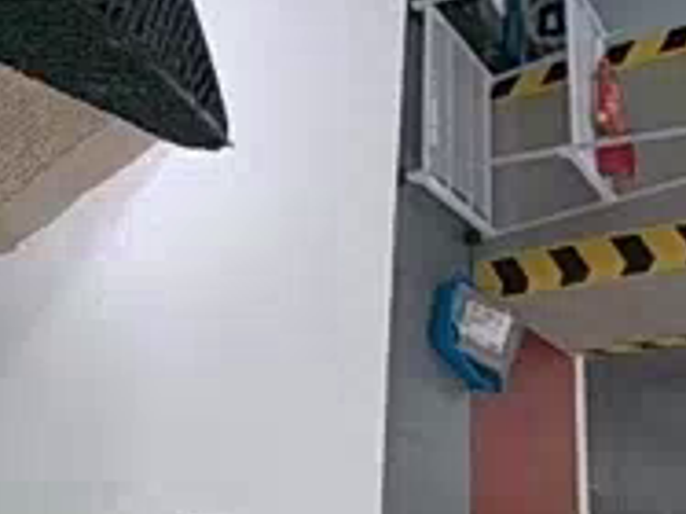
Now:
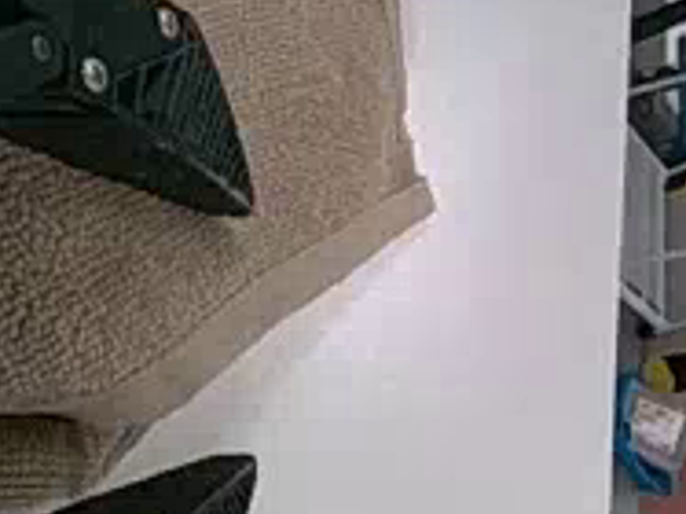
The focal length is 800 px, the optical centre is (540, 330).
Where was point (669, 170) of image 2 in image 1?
[495, 76]
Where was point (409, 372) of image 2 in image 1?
[188, 249]
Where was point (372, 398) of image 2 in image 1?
[153, 269]
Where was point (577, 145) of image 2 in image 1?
[352, 52]
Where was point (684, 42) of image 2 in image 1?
out of view
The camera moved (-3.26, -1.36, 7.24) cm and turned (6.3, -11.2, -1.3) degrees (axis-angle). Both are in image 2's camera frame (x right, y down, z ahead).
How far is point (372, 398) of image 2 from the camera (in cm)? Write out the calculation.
Match in image 1: (153, 269)
Lens distortion: small
Without the rotation = (153, 269) rotated by (-6.3, 11.2, 1.3) degrees = (333, 352)
Disparity in y = 352 - 398 = -46 px
Pixels from centre = 352 - 330 = 22 px
Depth = (focal length * move down - pixels from centre * move ahead) / disparity = (800 * (-1.36) - 22 * 7.24) / (-46) = (-1088 - 159.28) / (-46) = -1247.28 / (-46) = 27.1 cm
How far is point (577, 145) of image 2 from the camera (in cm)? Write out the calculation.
Match in image 1: (352, 52)
Lens distortion: small
Without the rotation = (352, 52) rotated by (-6.3, 11.2, 1.3) degrees = (520, 151)
Disparity in x = 520 - 577 = -57 px
Pixels from centre = 520 - 540 = -20 px
Depth = (focal length * move right - pixels from centre * move ahead) / disparity = (800 * (-3.26) - (-20) * 7.24) / (-57) = (-2608 - (-144.8)) / (-57) = -2463.2 / (-57) = 43.2 cm
